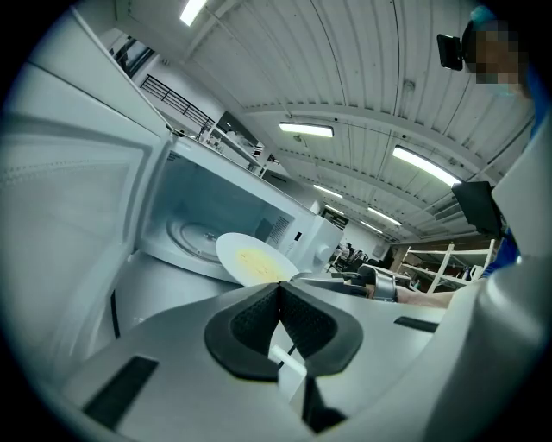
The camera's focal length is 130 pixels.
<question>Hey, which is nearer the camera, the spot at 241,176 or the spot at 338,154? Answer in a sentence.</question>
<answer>The spot at 241,176 and the spot at 338,154 differ in depth, and the closer of them is the spot at 241,176.</answer>
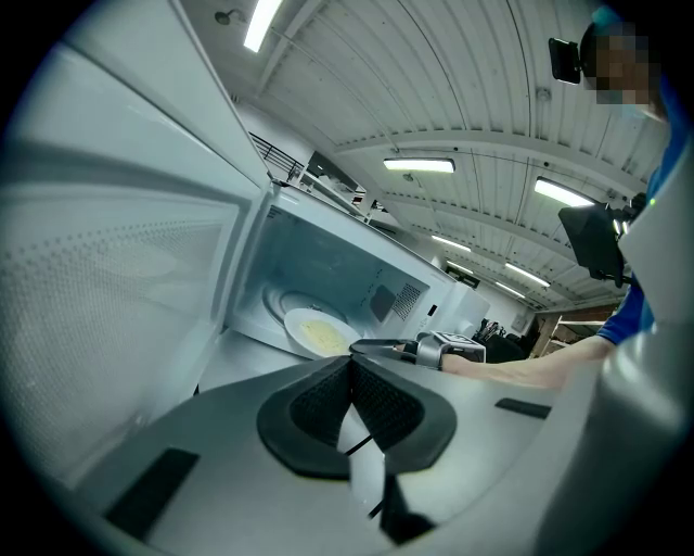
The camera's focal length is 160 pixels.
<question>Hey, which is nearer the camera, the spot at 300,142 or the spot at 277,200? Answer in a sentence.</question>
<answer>The spot at 300,142 and the spot at 277,200 differ in depth, and the closer of them is the spot at 277,200.</answer>
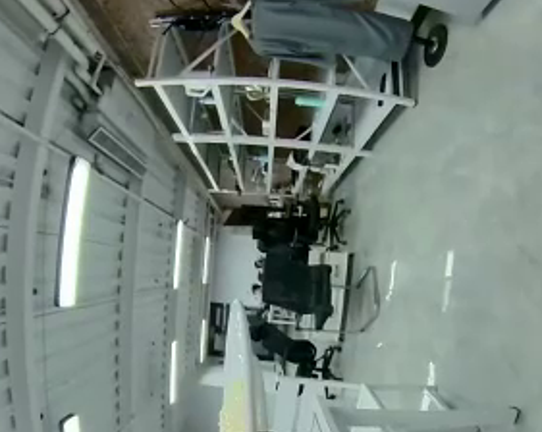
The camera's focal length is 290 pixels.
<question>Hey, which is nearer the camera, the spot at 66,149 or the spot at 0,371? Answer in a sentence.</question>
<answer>The spot at 66,149 and the spot at 0,371 differ in depth, and the closer of them is the spot at 0,371.</answer>
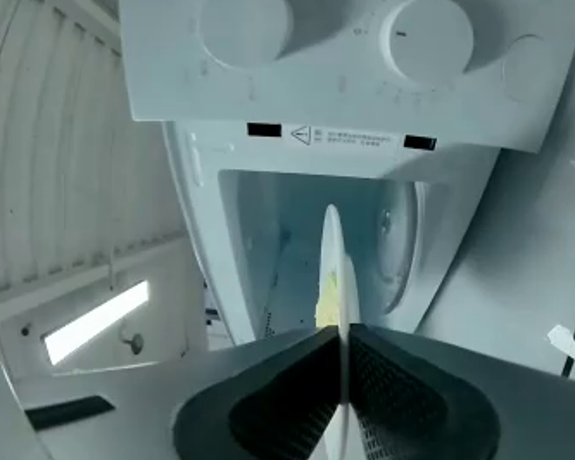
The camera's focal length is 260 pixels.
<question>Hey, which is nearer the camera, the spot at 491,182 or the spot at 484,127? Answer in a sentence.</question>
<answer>The spot at 491,182 and the spot at 484,127 differ in depth, and the closer of them is the spot at 484,127.</answer>
